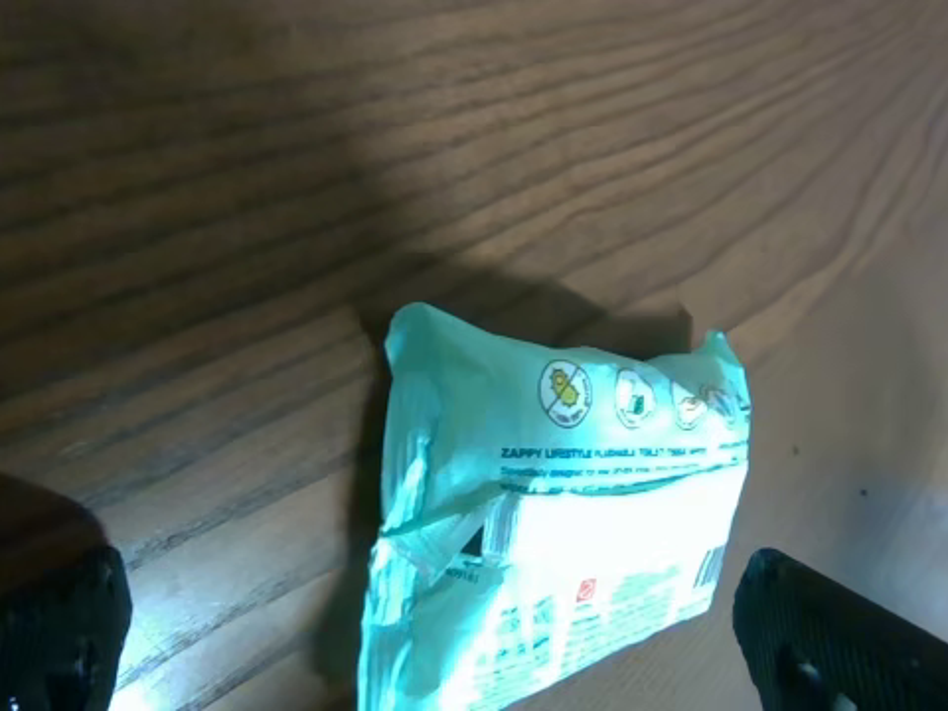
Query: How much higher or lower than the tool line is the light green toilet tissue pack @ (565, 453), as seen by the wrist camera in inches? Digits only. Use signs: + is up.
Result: 0.3
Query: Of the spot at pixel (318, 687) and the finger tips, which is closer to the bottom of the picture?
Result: the spot at pixel (318, 687)
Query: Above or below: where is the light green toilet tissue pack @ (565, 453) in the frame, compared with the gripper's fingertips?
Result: above
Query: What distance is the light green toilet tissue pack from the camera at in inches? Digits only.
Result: 4.5
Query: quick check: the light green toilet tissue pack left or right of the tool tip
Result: right
